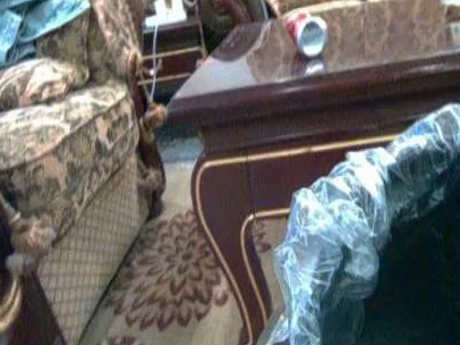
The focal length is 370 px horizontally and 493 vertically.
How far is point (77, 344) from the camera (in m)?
1.012
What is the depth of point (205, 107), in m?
0.653
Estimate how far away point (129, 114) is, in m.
1.185
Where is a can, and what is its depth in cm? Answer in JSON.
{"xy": [309, 30], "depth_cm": 70.7}
